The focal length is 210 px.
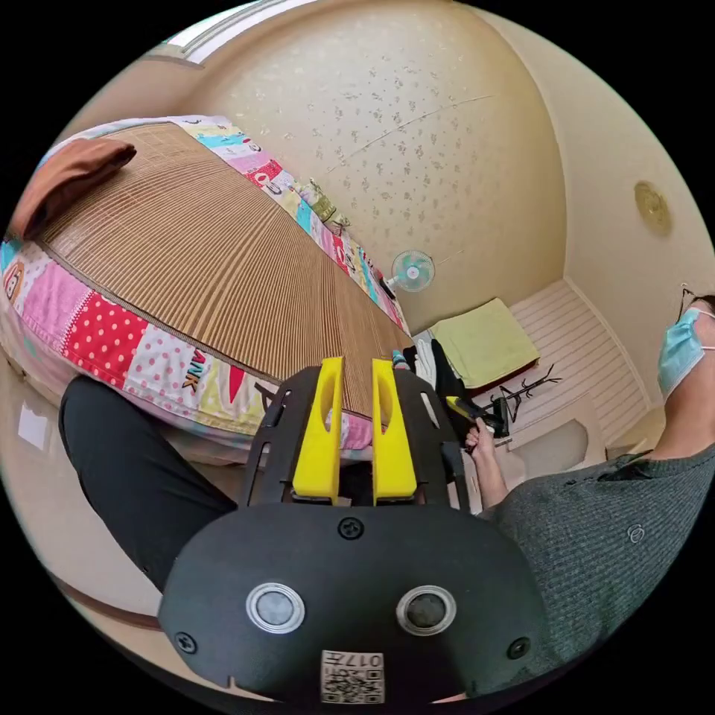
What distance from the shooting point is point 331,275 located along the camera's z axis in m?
0.973

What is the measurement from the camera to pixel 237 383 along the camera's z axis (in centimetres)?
34.1

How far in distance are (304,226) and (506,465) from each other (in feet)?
9.938

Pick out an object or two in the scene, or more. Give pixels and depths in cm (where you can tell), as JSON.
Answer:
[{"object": "green cloth", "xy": [484, 342], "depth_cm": 241.7}, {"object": "grey sweater", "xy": [596, 536]}, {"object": "fan", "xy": [412, 269], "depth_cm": 177.8}, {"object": "patchwork quilt", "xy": [104, 335]}, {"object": "brown folded cloth", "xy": [67, 179]}, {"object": "bamboo mat", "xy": [201, 246], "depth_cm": 36.1}]

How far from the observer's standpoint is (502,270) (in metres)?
2.176

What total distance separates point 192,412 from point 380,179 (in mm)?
1978

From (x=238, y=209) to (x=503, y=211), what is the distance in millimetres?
2430

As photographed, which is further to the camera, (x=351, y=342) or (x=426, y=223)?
(x=426, y=223)

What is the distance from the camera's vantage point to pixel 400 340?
1.440 metres

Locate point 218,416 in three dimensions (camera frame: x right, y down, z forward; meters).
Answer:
(-0.236, 0.086, 0.299)

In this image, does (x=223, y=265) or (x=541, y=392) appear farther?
(x=541, y=392)

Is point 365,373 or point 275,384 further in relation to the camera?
point 365,373

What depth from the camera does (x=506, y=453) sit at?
2.058m

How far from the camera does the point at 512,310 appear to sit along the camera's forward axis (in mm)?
2640

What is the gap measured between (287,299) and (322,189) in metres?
1.460

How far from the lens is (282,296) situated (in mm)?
570

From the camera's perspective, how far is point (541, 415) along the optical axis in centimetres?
195.7

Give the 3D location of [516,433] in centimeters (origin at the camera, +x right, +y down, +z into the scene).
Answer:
(190.6, 83.1, 207.2)
